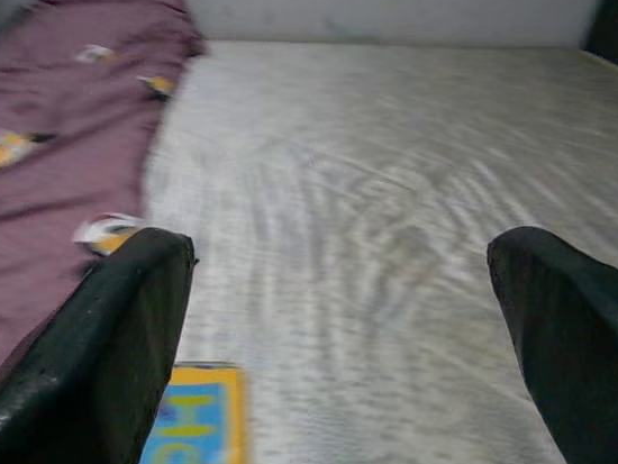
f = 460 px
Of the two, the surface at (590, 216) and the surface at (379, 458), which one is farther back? The surface at (590, 216).
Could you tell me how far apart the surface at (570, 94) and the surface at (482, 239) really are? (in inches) Approximately 28.1in.
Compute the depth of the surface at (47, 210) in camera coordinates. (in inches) Approximately 22.4in.
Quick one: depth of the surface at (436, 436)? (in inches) Approximately 15.3in.
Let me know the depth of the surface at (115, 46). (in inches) Approximately 41.2in.
